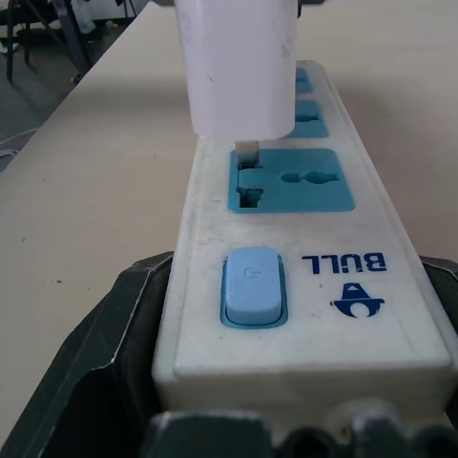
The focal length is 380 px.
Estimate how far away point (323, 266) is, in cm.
7.6
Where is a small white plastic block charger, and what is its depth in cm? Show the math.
Location: (238, 72)
Edge pixels: (187, 83), (295, 83)
Size in the image = 295 - 187 = 108 px
Real size ≈ 2.2 cm
Depth = focal length * real size / size in the image = 380 * 2.2 / 108 = 7.7 cm
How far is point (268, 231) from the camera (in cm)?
8.5
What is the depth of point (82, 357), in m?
0.059
